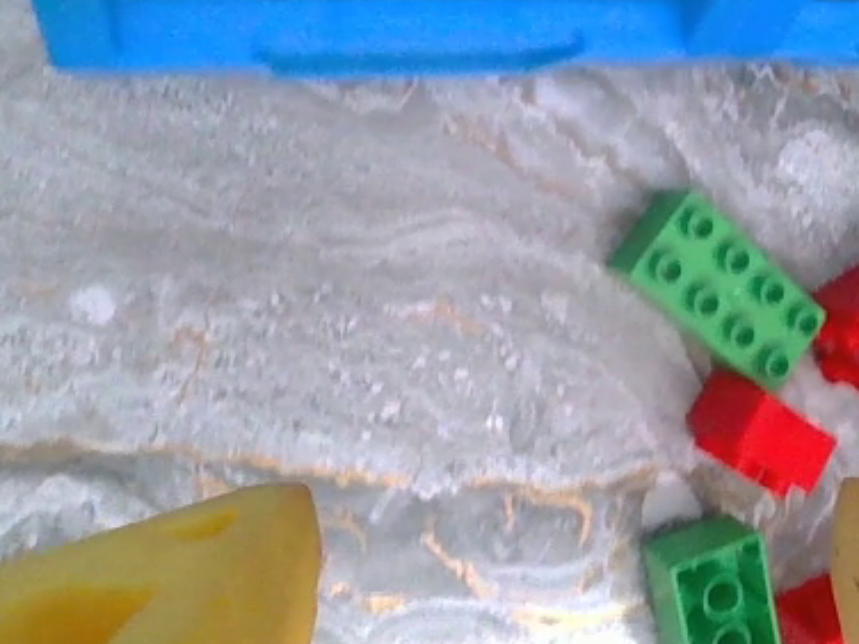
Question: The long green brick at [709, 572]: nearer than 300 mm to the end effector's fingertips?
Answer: Yes.

